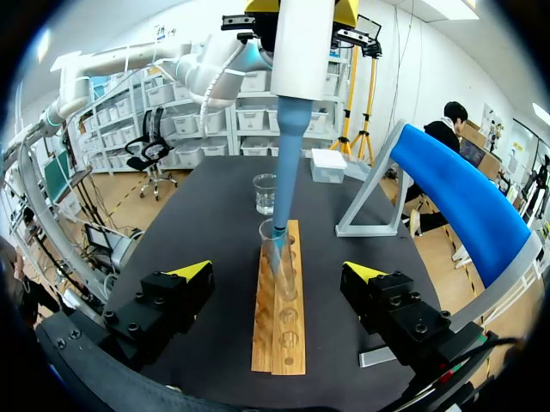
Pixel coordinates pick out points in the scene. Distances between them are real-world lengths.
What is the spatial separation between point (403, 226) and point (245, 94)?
5.681ft

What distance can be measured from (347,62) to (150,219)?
8.009 feet

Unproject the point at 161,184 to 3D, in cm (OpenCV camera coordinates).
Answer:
(-146.5, -19.5, 194.3)

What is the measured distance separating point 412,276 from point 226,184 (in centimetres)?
56.7

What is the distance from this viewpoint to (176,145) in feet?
6.88

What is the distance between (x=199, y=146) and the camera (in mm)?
1995

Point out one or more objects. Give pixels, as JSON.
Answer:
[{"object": "test tube", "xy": [277, 260]}]

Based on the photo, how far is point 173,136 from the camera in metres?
1.83

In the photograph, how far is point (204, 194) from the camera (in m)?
0.51

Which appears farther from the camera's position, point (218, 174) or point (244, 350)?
point (218, 174)

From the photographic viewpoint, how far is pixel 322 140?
2.06 m

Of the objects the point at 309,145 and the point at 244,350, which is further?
the point at 309,145

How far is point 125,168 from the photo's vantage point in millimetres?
2157

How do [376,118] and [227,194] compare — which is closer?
[227,194]

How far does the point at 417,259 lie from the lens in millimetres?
316

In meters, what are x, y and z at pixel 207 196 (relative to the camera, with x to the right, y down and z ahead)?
(-0.208, -0.013, 0.504)

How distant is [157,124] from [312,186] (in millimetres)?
1789

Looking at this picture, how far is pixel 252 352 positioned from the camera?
19.7cm
